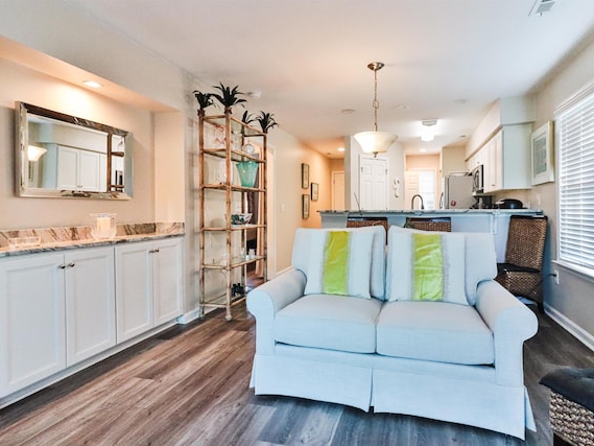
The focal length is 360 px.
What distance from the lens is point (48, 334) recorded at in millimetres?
2223

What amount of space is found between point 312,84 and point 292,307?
2.62m

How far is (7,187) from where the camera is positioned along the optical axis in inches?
93.4

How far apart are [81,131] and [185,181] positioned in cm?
97

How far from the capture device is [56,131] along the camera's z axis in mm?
2656

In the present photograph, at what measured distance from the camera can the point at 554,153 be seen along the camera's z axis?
3457 millimetres

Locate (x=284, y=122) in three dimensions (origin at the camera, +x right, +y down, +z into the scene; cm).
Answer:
(-18, -151, 547)

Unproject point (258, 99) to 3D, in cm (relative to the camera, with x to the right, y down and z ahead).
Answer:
(-46, -149, 440)

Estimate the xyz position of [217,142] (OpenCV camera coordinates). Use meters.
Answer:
(-0.81, -0.83, 3.77)

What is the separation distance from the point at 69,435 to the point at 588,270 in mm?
3631

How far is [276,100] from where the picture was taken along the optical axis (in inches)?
174

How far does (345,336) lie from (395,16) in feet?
7.14

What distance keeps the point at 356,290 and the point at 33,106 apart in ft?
8.11

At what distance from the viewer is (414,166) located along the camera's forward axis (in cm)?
871

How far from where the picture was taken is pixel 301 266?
2723 mm

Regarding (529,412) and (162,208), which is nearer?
(529,412)

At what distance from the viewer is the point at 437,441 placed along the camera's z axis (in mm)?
1666

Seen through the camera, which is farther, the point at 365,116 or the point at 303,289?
the point at 365,116

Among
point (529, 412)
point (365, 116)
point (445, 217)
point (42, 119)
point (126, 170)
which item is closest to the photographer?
point (529, 412)

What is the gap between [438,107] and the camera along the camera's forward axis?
4.70 m

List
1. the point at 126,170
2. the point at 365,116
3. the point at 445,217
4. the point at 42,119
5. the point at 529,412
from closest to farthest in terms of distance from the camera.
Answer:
the point at 529,412
the point at 42,119
the point at 126,170
the point at 445,217
the point at 365,116

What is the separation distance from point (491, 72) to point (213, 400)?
3.73 metres
